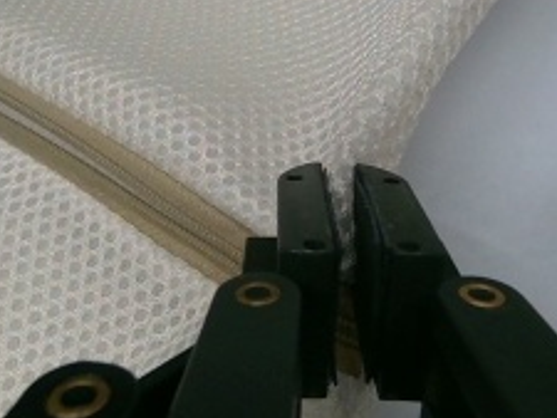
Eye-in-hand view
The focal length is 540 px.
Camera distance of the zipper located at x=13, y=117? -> 150 millimeters
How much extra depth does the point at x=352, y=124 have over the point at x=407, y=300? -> 50 millimeters
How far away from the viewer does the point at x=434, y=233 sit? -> 79 millimeters
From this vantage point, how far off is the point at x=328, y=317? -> 79 millimeters
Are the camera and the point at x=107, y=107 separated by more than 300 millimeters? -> No
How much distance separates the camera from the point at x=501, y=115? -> 151 millimeters
